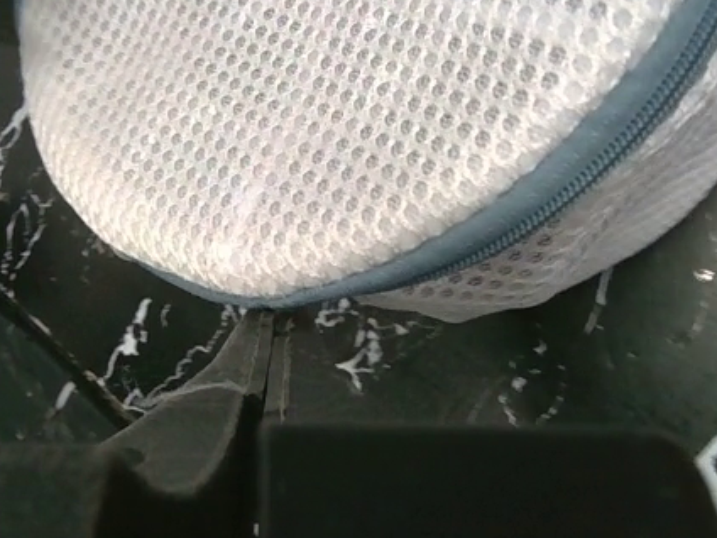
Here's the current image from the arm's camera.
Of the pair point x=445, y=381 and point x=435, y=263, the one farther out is point x=445, y=381.
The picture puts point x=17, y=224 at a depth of 351 mm.
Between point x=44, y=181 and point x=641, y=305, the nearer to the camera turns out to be point x=641, y=305.
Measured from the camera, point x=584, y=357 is 237 mm away.
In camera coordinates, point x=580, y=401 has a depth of 236 mm.
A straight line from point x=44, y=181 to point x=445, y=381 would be 220 mm long.
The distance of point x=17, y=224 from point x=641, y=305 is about 284 mm.
